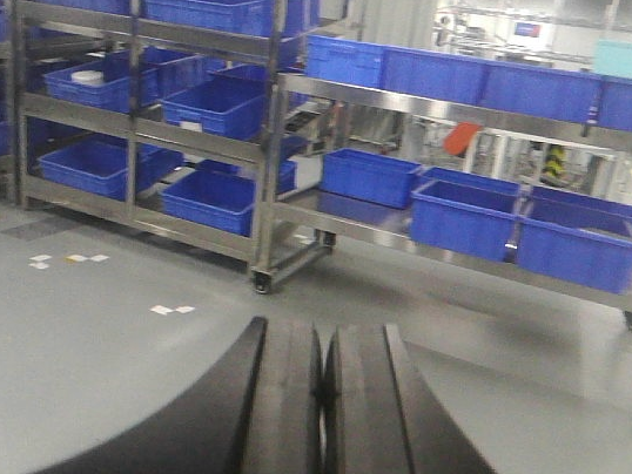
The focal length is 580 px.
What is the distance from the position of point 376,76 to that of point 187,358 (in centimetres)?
114.2

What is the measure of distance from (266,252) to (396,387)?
2.227 m

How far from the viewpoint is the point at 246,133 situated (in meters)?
2.403

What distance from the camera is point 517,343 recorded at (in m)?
2.247

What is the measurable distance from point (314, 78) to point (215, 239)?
0.776 metres

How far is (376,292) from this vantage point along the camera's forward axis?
249.1cm

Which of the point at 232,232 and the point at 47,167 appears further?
the point at 47,167

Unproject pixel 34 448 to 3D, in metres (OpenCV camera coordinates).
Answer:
(-0.671, 0.506, 1.439)

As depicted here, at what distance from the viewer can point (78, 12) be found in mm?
2405

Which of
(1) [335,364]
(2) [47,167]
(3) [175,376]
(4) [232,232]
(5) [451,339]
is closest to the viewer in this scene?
(1) [335,364]

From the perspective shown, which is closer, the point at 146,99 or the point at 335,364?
the point at 335,364

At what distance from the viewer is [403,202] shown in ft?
7.974

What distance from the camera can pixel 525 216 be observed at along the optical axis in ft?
6.427

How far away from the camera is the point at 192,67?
2.911 meters

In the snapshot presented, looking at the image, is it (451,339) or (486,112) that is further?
(451,339)

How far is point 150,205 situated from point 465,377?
1.486 m

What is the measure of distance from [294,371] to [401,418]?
0.76 inches

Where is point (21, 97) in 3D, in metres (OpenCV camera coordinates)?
(-1.318, -0.625, 2.662)

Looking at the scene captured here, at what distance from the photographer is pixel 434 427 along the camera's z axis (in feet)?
0.265

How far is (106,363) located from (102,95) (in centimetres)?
126.9

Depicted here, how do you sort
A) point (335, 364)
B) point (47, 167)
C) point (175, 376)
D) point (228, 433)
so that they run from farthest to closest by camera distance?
point (47, 167) → point (175, 376) → point (335, 364) → point (228, 433)

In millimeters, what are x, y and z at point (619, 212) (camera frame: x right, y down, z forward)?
(1127, -90, 2223)

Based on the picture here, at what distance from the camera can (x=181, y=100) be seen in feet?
8.098
